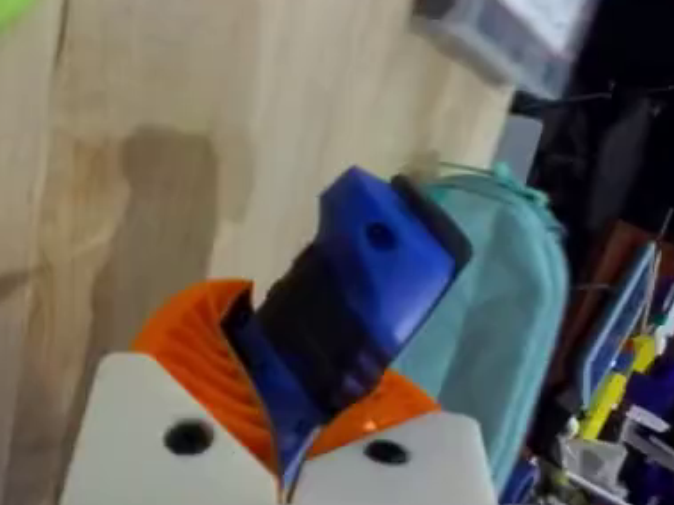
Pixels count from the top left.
Prompt: Find the depth of the spot at pixel (534, 443).
a: 462.6 cm b: 127.7 cm c: 67.1 cm d: 243.1 cm
Response: b

Prompt: From the camera, how far is the blue cylindrical electric screwdriver at (354, 304)?
a: 16.4 cm b: 10.5 cm
Response: a

Prompt: From where the camera stands, is the spot at pixel (475, 328) or the spot at pixel (260, 8) closer?
a: the spot at pixel (475, 328) b: the spot at pixel (260, 8)
Response: b

